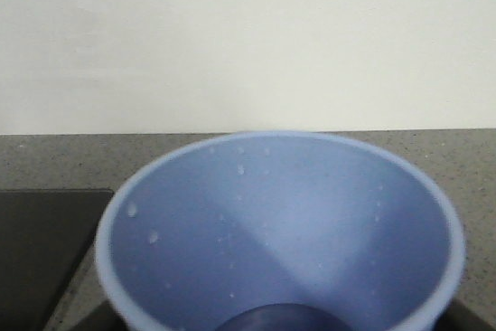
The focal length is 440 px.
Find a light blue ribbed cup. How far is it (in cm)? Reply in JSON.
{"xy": [281, 276], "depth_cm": 14.9}
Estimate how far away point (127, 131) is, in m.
0.396
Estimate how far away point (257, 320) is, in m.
0.148
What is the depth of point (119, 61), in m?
0.364
